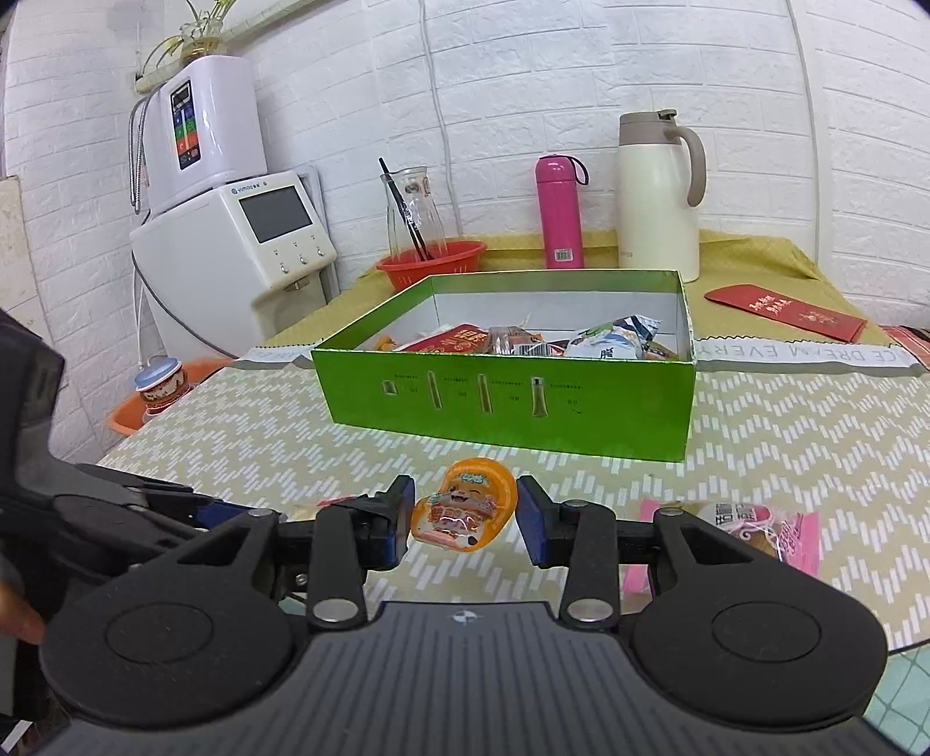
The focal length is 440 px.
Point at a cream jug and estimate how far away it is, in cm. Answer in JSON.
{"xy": [656, 198], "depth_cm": 53.2}
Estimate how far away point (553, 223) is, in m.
0.641
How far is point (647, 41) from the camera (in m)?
0.501
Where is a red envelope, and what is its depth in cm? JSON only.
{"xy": [784, 311], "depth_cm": 42.0}
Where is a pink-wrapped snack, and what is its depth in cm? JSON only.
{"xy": [755, 526], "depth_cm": 14.4}
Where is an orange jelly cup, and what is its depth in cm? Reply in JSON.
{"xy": [465, 509], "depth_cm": 13.5}
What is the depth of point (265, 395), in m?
0.438
